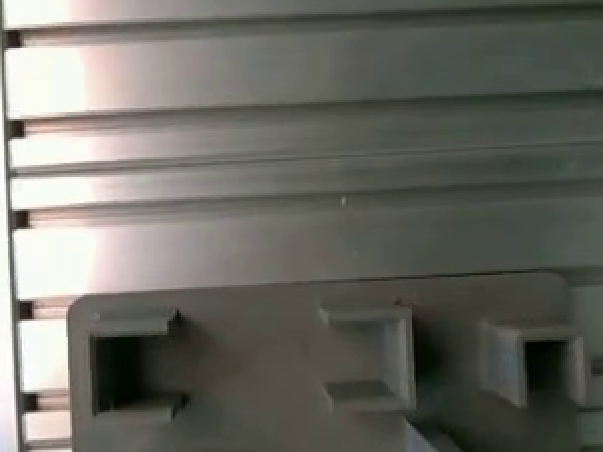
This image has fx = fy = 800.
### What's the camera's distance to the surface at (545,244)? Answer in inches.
14.1 in

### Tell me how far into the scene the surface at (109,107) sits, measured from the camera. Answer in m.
0.348 m

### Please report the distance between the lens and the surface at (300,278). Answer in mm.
351 mm

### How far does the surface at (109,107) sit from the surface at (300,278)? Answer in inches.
4.4 in

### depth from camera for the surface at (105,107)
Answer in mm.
348 mm

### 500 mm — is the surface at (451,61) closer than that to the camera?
Yes

